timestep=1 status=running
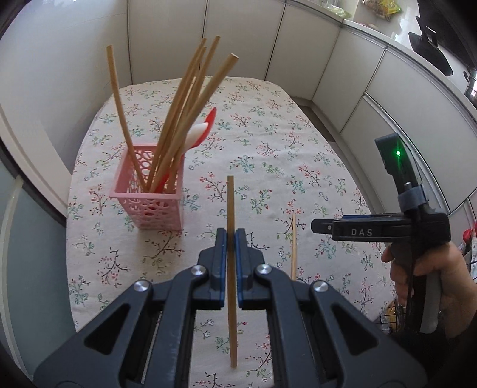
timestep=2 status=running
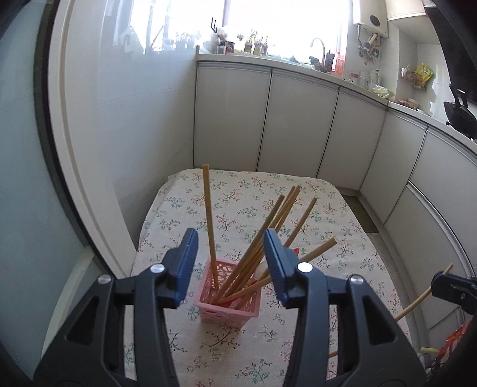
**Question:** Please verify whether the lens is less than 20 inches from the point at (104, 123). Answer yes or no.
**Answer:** yes

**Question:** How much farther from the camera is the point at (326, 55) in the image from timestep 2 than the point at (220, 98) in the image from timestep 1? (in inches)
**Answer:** 23.5 inches

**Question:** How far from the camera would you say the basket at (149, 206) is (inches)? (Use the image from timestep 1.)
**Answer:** 7.3 inches

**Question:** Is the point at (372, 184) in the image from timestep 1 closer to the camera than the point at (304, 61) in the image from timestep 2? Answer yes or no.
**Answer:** yes

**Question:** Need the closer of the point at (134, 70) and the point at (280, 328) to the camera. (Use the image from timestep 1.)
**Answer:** the point at (280, 328)

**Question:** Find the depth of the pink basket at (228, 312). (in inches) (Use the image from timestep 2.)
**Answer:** 6.8 inches

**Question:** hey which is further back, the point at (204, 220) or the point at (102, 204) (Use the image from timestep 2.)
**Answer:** the point at (204, 220)

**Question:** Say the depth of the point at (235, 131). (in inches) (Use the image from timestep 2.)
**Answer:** 39.1 inches

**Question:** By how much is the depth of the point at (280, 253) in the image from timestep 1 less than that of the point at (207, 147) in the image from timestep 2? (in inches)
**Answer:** 31.8 inches

